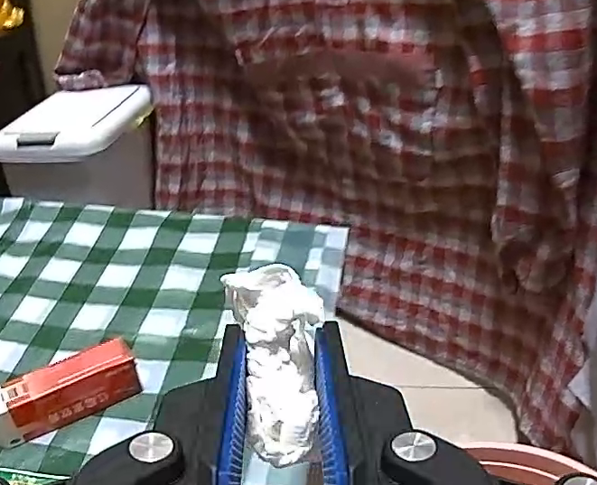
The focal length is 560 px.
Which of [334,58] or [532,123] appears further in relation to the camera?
[334,58]

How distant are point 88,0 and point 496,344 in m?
0.77

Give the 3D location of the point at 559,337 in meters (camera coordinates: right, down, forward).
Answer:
(0.287, 0.107, 0.558)

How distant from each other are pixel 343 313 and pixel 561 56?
1.836ft

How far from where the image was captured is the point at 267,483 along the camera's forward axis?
0.975ft

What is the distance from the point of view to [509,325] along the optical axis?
2.190 feet

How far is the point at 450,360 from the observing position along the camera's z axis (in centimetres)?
76.5

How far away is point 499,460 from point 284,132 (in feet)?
1.93

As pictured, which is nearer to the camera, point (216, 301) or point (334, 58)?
point (216, 301)

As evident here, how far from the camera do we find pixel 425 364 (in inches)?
31.14

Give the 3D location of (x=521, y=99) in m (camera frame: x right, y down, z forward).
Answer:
(0.208, -0.130, 0.474)

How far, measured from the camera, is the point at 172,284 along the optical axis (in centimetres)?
46.1

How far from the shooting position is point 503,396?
2.377 ft

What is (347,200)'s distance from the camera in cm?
81.2

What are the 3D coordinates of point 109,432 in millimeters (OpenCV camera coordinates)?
(-120, 124, 330)

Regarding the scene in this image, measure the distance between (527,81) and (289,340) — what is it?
409 millimetres

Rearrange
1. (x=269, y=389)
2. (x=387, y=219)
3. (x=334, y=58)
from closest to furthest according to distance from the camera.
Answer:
1. (x=269, y=389)
2. (x=334, y=58)
3. (x=387, y=219)

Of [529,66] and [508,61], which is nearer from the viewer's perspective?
[529,66]

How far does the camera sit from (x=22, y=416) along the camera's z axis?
1.016 ft

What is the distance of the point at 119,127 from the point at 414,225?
1.402ft

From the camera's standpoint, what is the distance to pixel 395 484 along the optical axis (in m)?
0.08

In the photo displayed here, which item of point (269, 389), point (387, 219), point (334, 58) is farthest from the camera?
point (387, 219)

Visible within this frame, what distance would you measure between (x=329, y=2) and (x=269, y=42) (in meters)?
0.12
